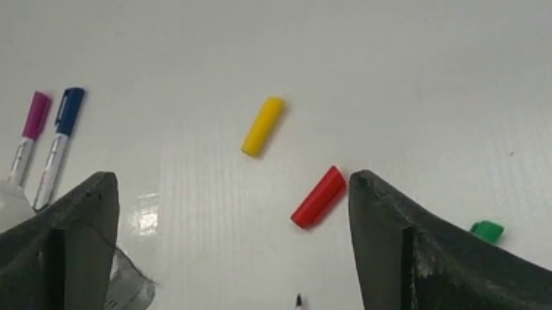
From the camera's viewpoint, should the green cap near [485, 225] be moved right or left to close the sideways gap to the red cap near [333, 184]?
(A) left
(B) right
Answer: A
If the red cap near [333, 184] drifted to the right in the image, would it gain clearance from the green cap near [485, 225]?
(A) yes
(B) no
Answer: B
